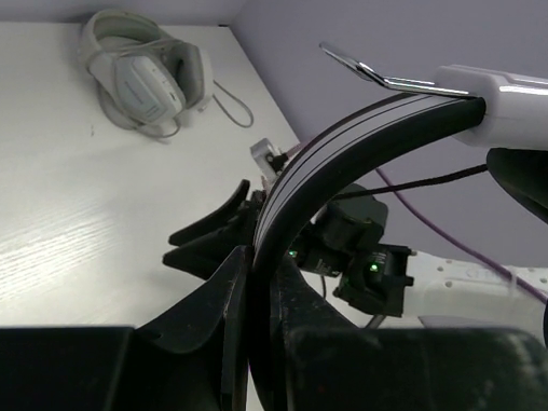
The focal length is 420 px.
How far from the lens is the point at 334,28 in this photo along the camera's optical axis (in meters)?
0.84

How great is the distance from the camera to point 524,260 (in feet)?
2.56

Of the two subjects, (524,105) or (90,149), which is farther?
(90,149)

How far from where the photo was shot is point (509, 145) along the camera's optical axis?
10.2cm

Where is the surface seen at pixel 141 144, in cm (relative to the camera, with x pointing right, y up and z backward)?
(-20.4, 9.5, -65.4)

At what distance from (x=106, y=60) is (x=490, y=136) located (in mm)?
613

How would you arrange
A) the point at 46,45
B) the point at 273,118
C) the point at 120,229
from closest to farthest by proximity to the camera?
1. the point at 120,229
2. the point at 46,45
3. the point at 273,118

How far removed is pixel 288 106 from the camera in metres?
0.96

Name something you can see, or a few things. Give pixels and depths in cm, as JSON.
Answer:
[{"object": "headband", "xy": [361, 138], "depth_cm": 10.3}, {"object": "pale grey headset", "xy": [146, 74], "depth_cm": 60.3}]

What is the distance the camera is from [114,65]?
23.64 inches

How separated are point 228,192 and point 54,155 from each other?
10.93 inches

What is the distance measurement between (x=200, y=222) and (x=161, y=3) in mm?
477

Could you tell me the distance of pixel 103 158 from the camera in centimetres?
59.6

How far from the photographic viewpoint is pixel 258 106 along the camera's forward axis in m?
0.90

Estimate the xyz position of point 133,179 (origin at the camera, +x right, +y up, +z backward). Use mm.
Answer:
(-205, 38, -615)

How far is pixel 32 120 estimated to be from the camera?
0.55 metres

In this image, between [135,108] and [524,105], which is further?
[135,108]

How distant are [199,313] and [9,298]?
17.79 inches
